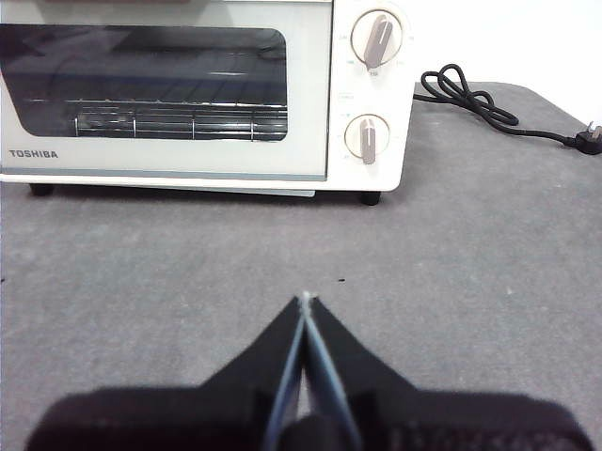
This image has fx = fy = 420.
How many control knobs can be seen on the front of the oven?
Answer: Two knobs.
From the camera's point of view, is the surface at (x=52, y=298) or the surface at (x=77, y=145) farther away?
Answer: It would be the surface at (x=77, y=145).
Based on this photo, what's the distance between the table at (x=470, y=264) and the surface at (x=77, y=145)?
Answer: Estimated: 338 mm.
Let me know the depth of the surface at (x=87, y=117).
Answer: About 346 mm.
The surface at (x=70, y=251) is less than 600 mm from camera, true?
Answer: Yes.
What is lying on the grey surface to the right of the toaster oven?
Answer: A bundled black power cord with a plug is lying to the right of the oven.
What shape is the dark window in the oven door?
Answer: It is a wide rectangle with rounded lower corners.
